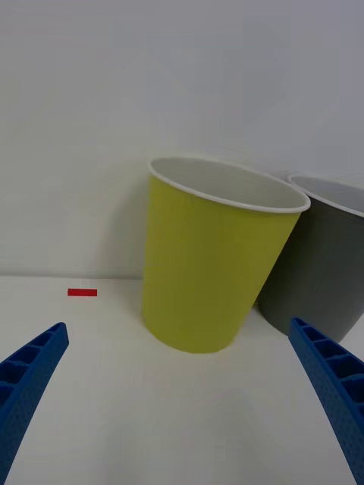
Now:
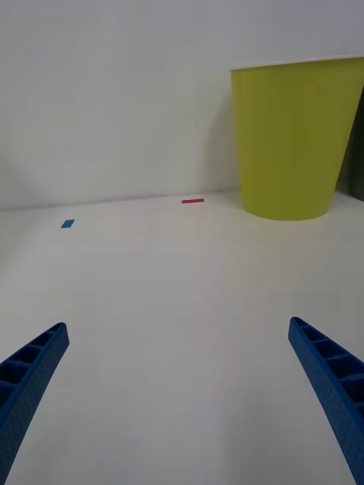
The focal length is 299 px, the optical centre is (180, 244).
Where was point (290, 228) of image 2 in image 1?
[190, 370]
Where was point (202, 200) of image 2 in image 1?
[95, 293]
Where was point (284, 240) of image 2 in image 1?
[180, 397]
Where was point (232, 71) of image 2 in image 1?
[152, 174]
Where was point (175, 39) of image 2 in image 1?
[89, 101]
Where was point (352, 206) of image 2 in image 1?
[258, 332]
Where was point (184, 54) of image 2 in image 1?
[98, 122]
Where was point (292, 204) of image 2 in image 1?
[197, 337]
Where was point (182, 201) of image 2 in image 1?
[69, 291]
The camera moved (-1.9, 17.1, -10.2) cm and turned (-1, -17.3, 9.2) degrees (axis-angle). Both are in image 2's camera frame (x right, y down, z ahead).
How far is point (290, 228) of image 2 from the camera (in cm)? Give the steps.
In image 1: (190, 370)
Lens distortion: small
With the camera's turn undone = (190, 370) rotated by (1, 17.3, -9.2) degrees = (305, 361)
Parallax in y = 361 − 228 = 133 px
Pixels from centre = 361 − 244 = 117 px
Depth = (focal length × move down − pixels from centre × move ahead) / parallax = (299 × 17.1 − 117 × (-10.2)) / 133 = (5112.9 − (-1193.4)) / 133 = 6306.3 / 133 = 47.4 cm
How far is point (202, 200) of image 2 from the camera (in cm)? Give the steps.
In image 1: (95, 293)
Lens distortion: small
With the camera's turn undone = (95, 293) rotated by (1, 17.3, -9.2) degrees = (195, 291)
Parallax in y = 291 − 200 = 91 px
Pixels from centre = 291 − 244 = 47 px
Depth = (focal length × move down − pixels from centre × move ahead) / parallax = (299 × 17.1 − 47 × (-10.2)) / 91 = (5112.9 − (-479.4)) / 91 = 5592.3 / 91 = 61.5 cm
